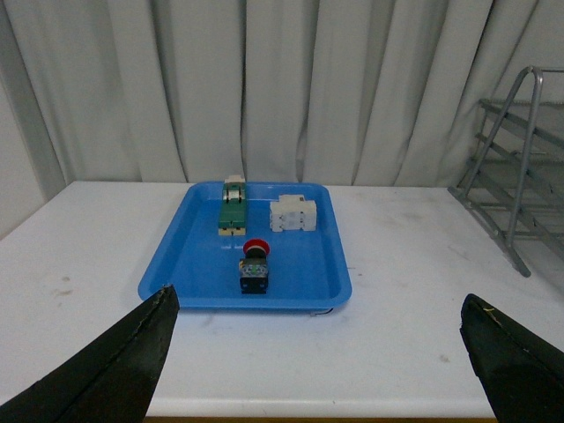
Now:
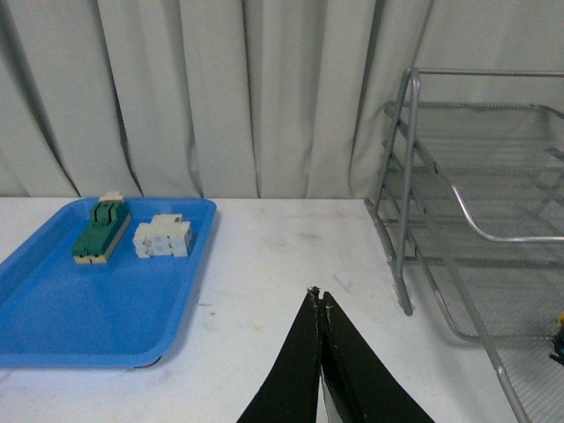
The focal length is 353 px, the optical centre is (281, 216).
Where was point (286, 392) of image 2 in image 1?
on the gripper
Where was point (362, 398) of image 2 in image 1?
on the gripper
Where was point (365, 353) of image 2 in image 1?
on the gripper
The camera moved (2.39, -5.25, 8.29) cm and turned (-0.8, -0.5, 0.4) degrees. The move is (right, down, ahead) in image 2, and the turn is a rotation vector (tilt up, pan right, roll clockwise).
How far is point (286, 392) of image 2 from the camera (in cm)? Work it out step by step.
Match in image 1: it moves with the camera, so can't triangulate
Estimated depth: about 6.3 cm
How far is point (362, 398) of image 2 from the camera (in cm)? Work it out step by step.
Match in image 1: it moves with the camera, so can't triangulate
Estimated depth: about 6.2 cm
